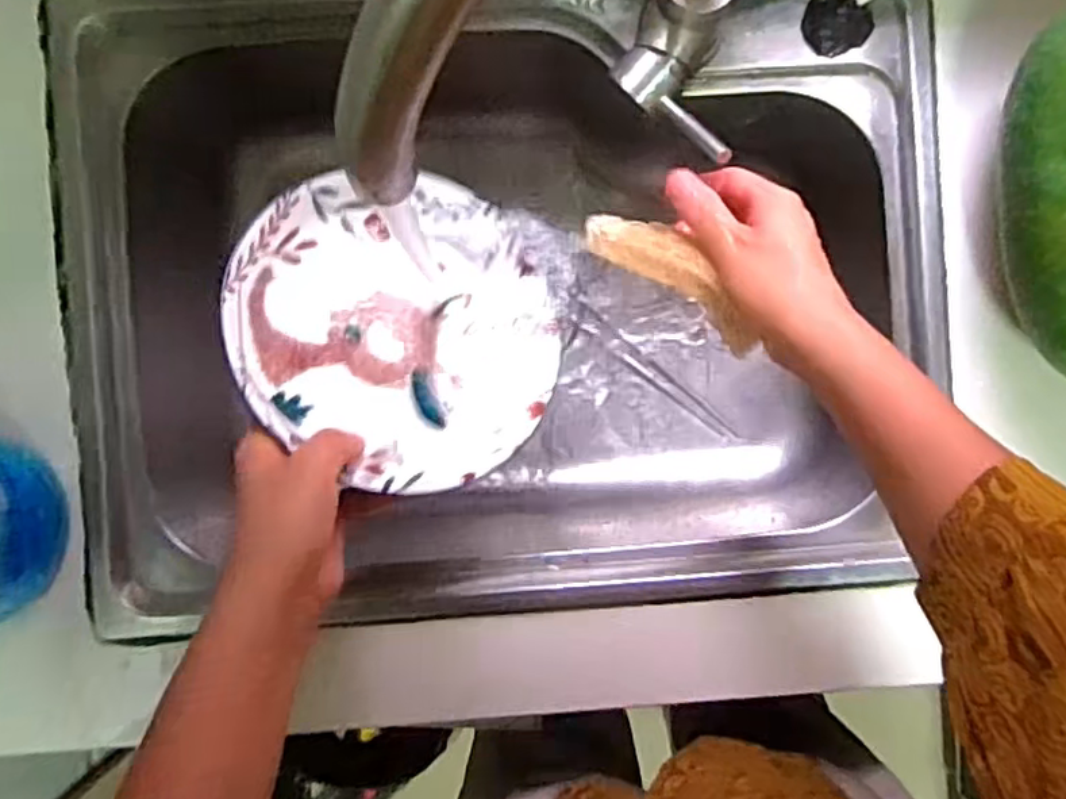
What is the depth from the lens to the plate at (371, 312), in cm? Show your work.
Edge pixels: (222, 332), (561, 332)
Actual size parallel to the image plane: about 20.3 cm
Apparent size = 561 - 222 = 339 px
Focal length: about 830 px
Distance from the camera = focal length * actual size / apparent size = 830 * 20.3 / 339 = 49.7 cm
